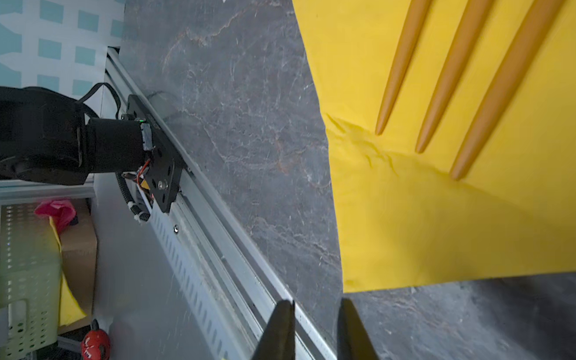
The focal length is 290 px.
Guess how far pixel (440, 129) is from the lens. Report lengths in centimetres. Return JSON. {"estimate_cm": 12.3}
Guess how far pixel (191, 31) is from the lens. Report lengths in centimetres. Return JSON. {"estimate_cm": 31.2}
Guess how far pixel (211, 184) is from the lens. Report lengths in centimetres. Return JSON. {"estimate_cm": 29.1}
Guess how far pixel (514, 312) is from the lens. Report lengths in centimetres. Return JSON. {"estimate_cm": 10.9}
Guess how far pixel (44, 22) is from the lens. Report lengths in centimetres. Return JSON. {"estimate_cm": 52.5}
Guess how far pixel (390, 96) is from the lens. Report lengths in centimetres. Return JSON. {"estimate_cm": 13.8}
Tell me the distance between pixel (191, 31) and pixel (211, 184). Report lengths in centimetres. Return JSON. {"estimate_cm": 15.6}
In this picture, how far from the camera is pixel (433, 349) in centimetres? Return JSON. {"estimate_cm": 13.5}
